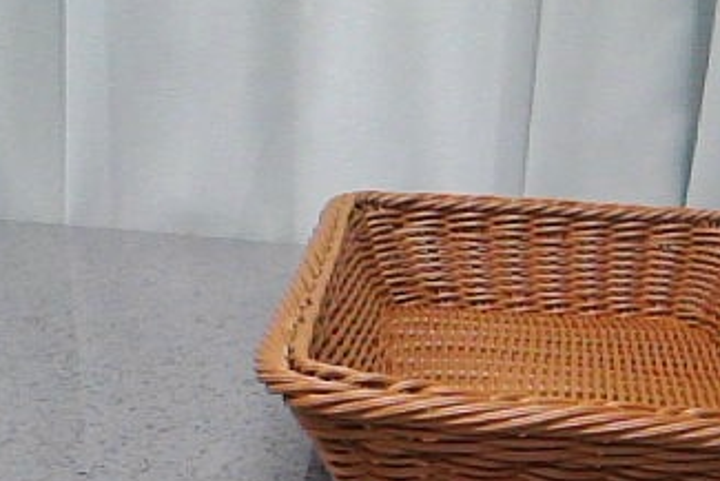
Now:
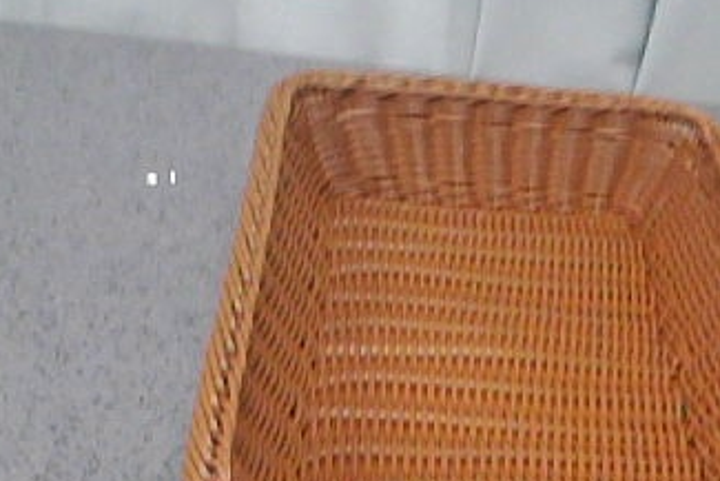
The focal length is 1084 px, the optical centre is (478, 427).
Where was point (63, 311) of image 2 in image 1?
[117, 373]
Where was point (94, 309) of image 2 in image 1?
[150, 373]
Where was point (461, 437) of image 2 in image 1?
hidden
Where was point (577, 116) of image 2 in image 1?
[630, 225]
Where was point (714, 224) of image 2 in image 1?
out of view
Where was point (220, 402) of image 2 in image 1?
[294, 327]
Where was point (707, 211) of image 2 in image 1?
out of view
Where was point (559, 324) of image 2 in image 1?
[636, 378]
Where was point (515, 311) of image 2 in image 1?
[588, 370]
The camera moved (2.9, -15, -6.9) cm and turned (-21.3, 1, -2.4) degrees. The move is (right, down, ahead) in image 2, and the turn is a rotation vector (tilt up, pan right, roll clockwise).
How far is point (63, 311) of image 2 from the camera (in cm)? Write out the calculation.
Same point in image 1: (117, 373)
Lens distortion: small
With the camera's turn undone = (117, 373) rotated by (21.3, -1, 2.4) degrees = (71, -79)
Shift in y = -79 - 311 = -390 px
Pixels from centre = -79 - 427 = -506 px
Depth = (focal length * move down - pixels from centre * move ahead) / shift = (1084 * (-15) - (-506) * (-6.9)) / (-390) = (-16260 - 3491.4) / (-390) = -19751.4 / (-390) = 50.6 cm
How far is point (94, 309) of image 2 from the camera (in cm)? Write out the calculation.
Same point in image 1: (150, 373)
Lens distortion: small
With the camera's turn undone = (150, 373) rotated by (21.3, -1, 2.4) degrees = (108, -77)
Shift in y = -77 - 309 = -386 px
Pixels from centre = -77 - 427 = -504 px
Depth = (focal length * move down - pixels from centre * move ahead) / shift = (1084 * (-15) - (-504) * (-6.9)) / (-386) = (-16260 - 3477.6) / (-386) = -19737.6 / (-386) = 51.1 cm
